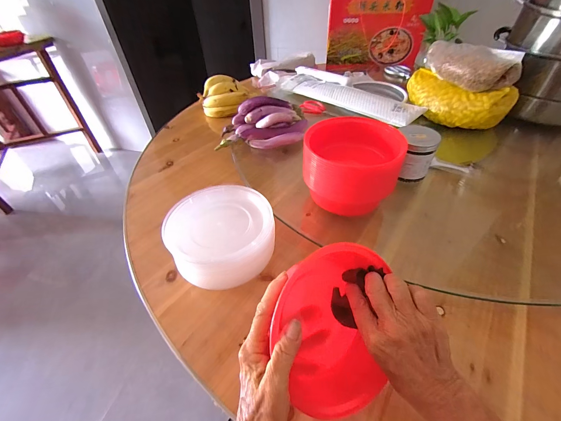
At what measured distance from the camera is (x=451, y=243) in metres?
0.48

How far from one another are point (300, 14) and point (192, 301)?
1.41 m

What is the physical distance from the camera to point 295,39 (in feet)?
4.44

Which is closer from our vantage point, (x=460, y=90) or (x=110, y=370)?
(x=460, y=90)

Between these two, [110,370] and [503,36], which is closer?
[503,36]

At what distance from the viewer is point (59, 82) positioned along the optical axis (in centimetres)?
204.9

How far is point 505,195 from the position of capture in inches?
21.49

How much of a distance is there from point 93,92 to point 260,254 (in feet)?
8.68

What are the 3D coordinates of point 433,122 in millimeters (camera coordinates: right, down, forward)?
(421, -242, 724)

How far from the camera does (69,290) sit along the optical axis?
1.50 metres

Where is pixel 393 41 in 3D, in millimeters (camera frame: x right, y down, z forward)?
(464, -694, 1079)

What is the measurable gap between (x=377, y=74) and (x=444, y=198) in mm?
843

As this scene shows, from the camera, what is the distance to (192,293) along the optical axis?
17.18 inches

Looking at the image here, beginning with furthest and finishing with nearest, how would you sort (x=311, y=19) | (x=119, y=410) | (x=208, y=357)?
(x=311, y=19)
(x=119, y=410)
(x=208, y=357)

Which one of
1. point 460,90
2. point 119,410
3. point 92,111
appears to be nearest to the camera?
point 460,90

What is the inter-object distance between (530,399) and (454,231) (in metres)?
0.26

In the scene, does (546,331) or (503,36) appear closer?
(546,331)

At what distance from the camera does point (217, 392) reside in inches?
12.83

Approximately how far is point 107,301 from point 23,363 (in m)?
0.35

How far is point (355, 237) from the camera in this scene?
1.644 feet

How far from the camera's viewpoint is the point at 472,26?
1395 mm

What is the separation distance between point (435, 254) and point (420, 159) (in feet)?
0.63

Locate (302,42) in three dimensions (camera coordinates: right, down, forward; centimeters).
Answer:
(11.0, -85.7, 134.2)
